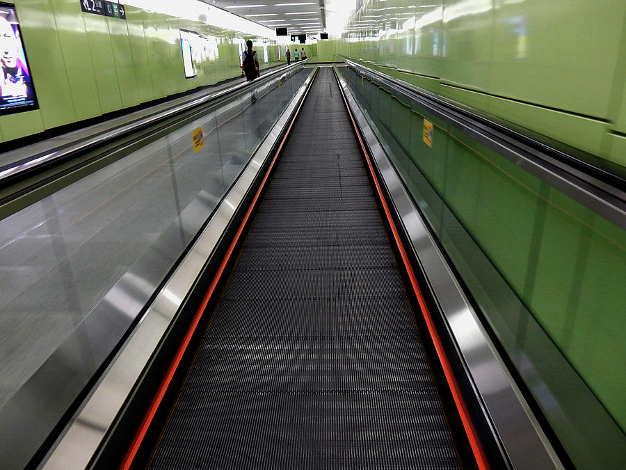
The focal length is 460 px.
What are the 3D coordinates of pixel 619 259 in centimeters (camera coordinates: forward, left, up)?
(156, -104, -8)

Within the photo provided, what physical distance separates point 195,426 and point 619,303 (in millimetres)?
1988

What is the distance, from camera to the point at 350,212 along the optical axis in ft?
17.4

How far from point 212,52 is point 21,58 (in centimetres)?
1604

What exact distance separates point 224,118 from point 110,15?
383 inches

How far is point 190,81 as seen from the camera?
64.0ft

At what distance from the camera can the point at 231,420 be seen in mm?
2404

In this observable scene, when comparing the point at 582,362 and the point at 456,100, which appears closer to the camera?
the point at 582,362

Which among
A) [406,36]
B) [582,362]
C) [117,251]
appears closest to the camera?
[582,362]

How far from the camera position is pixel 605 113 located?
160cm

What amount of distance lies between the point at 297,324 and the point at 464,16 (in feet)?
8.38

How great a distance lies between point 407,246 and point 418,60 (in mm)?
2641

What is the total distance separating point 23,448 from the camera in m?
1.77

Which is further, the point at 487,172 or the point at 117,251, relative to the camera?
the point at 117,251

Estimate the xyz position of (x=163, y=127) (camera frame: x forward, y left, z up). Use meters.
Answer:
(3.19, 1.03, 0.75)

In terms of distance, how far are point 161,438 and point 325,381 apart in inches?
36.8

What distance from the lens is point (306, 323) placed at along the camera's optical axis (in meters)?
3.25

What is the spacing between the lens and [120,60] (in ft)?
42.5

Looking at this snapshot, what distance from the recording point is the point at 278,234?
15.6ft

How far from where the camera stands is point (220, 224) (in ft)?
14.0

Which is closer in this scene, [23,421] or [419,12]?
[23,421]

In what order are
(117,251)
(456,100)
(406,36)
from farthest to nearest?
(406,36) > (117,251) > (456,100)

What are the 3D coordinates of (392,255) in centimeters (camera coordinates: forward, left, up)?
(421, -73, -18)
